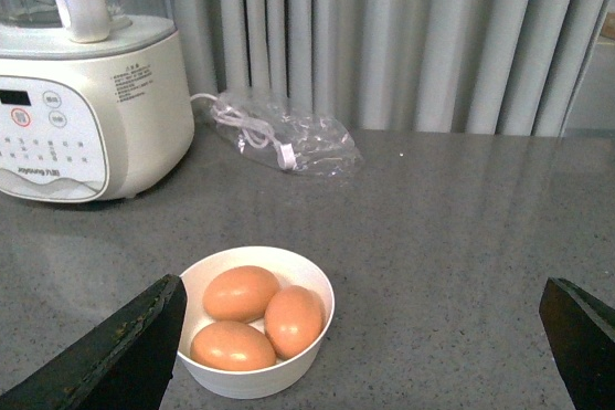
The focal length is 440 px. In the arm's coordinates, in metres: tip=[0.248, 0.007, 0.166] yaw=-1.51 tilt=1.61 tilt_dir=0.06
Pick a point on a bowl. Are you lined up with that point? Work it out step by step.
Bowl: pixel (293, 269)
Going straight down, the gripper lands: below the picture
Gap right in the picture ≈ -0.032 m
Gap up in the picture ≈ 0.200 m
Picture right, in the arm's axes = (cos(yaw), sin(yaw)) = (cos(-1.51), sin(-1.51)) = (0.061, -0.998)
Picture up, in the arm's axes = (-sin(yaw), cos(yaw)) = (0.998, 0.061)
Move = gap right × picture right + gap up × picture up = -0.032 × (0.061, -0.998) + 0.200 × (0.998, 0.061) = (0.198, 0.044) m
Target = tip + move = (0.248, 0.007) + (0.198, 0.044) = (0.446, 0.051) m
Distance to move = √(0.198² + 0.044²) = 0.203 m
Lined up (within 0.02 m)? 0.203 ≥ 0.02, so no
